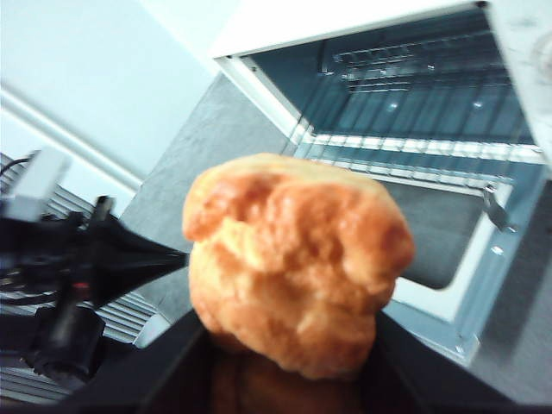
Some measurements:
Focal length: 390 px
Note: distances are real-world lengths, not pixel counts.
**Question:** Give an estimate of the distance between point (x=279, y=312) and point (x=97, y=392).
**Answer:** about 0.035 meters

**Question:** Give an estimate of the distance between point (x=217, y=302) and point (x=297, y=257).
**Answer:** about 0.018 meters

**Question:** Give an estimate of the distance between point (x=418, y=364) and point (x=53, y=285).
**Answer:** about 0.370 meters

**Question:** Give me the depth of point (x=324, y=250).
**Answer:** about 0.076 meters

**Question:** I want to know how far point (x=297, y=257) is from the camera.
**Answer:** about 0.075 meters

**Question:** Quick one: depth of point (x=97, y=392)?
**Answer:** about 0.070 meters

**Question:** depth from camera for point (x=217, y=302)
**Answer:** about 0.077 meters

